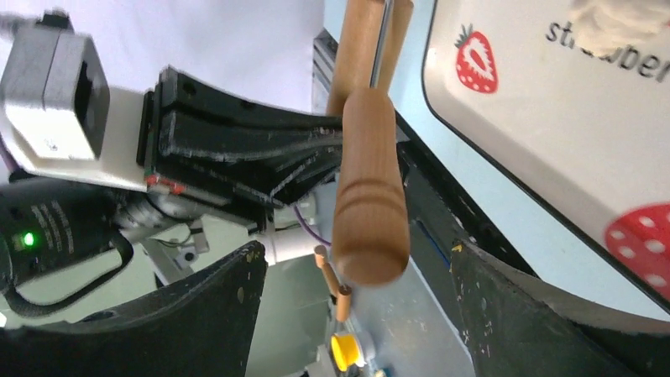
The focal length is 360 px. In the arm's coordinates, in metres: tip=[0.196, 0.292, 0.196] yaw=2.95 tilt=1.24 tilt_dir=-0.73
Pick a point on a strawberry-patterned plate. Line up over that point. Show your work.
Strawberry-patterned plate: at (592, 125)
Where the gripper would land: (638, 190)
Offset right in the image ≈ -0.036 m
Offset up in the image ≈ 0.033 m
Image right, in the arm's axes = (cos(yaw), sin(yaw)) = (cos(2.95), sin(2.95)) = (-0.982, 0.190)
Image up, in the arm's axes = (-sin(yaw), cos(yaw)) = (-0.190, -0.982)
Move = offset right × image right + offset up × image up = -0.036 × (-0.982, 0.190) + 0.033 × (-0.190, -0.982) = (0.029, -0.039) m
Goal = tip + move = (0.196, 0.292) + (0.029, -0.039) = (0.225, 0.253) m
Distance to move = √(0.029² + (-0.039)²) = 0.049 m
Lined up already (within 0.02 m)? 0.049 ≥ 0.02, so no
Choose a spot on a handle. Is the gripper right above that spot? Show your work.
Handle: at (372, 238)
Where the gripper would land: (638, 190)
Offset right in the image ≈ 0.024 m, ignoring height (the point only appears left of the landing spot because of the viewpoint)
Offset up in the image ≈ 0.015 m, ignoring height (the point only appears below the landing spot because of the viewpoint)
Image right, in the arm's axes = (cos(yaw), sin(yaw)) = (cos(2.95), sin(2.95)) = (-0.982, 0.190)
Image up, in the arm's axes = (-sin(yaw), cos(yaw)) = (-0.190, -0.982)
Move = offset right × image right + offset up × image up = 0.024 × (-0.982, 0.190) + 0.015 × (-0.190, -0.982) = (-0.026, -0.010) m
Goal = tip + move = (0.196, 0.292) + (-0.026, -0.010) = (0.170, 0.282) m
Distance to move = √((-0.026)² + (-0.010)²) = 0.028 m
Lined up (within 0.02 m)? 0.028 ≥ 0.02, so no
